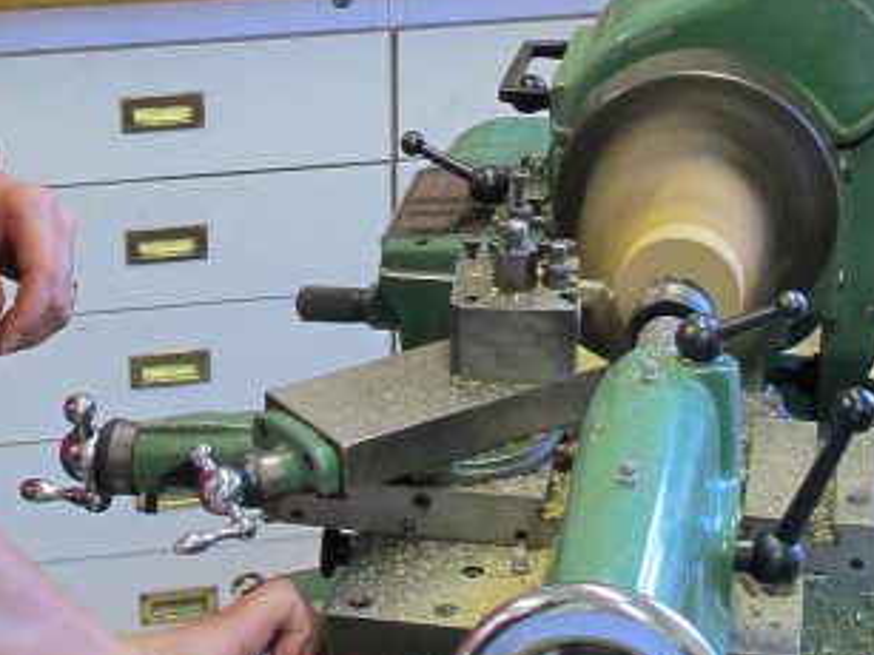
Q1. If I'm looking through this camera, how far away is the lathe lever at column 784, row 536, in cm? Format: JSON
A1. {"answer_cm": 158.6}

